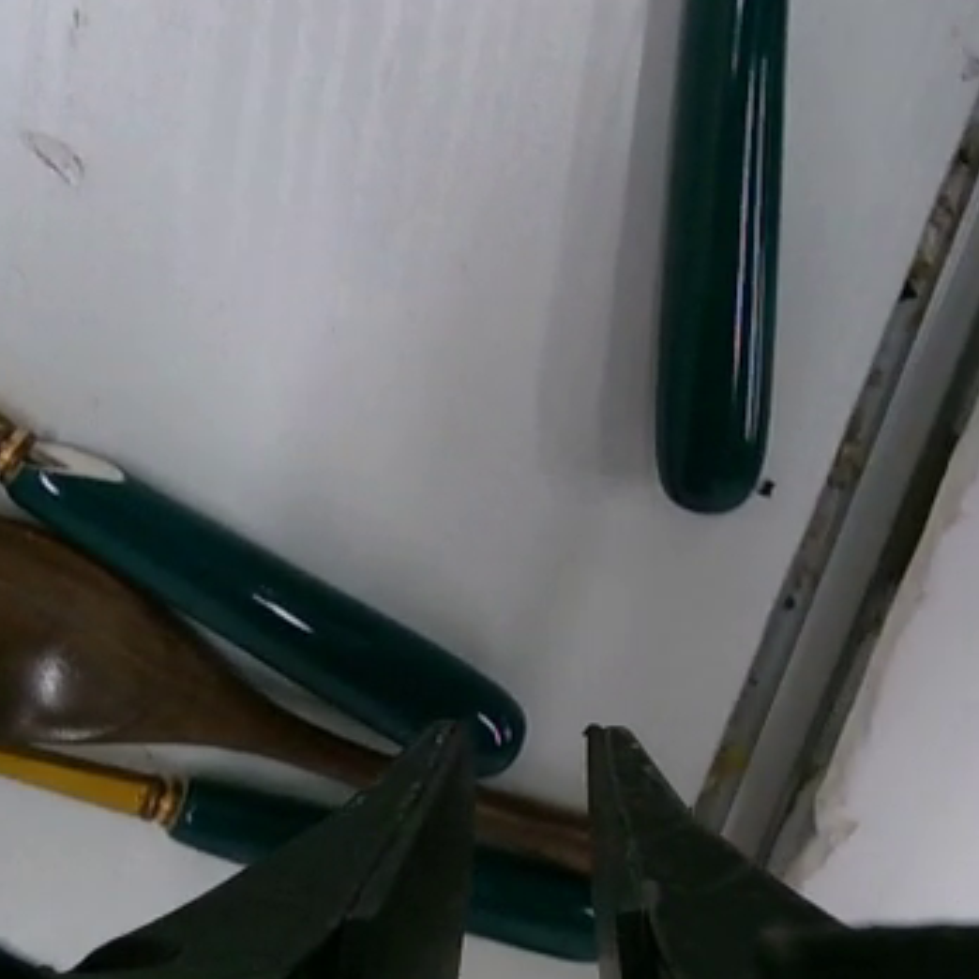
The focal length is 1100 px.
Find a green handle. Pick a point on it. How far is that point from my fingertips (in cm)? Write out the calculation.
Where the fingertips would meet: at (521, 746), depth ≈ 14.9 cm
Green handle: at (715, 322), depth ≈ 14.4 cm
Forward = object depth - fingertip depth = 14.4 - 14.9 = -0.5 cm
Right of the fingertips ≈ 2.6 cm
Down from the fingertips ≈ -5.6 cm
Distance = sqrt(forward^2 + right^2 + down^2) = sqrt((-0.5)^2 + 2.6^2 + (-5.6)^2) = 6.2 cm
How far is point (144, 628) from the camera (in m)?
0.151
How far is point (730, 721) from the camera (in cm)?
19.3
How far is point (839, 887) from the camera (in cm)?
21.2
